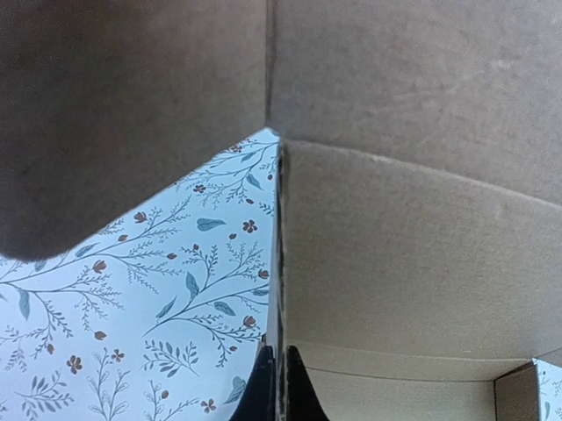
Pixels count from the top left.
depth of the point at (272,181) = 15.1 in
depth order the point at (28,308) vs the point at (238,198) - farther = the point at (238,198)
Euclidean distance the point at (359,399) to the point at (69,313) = 11.0 in
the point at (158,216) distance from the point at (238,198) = 3.8 in
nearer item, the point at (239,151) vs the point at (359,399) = the point at (359,399)
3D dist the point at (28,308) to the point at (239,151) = 13.1 in
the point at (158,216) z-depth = 12.7 in
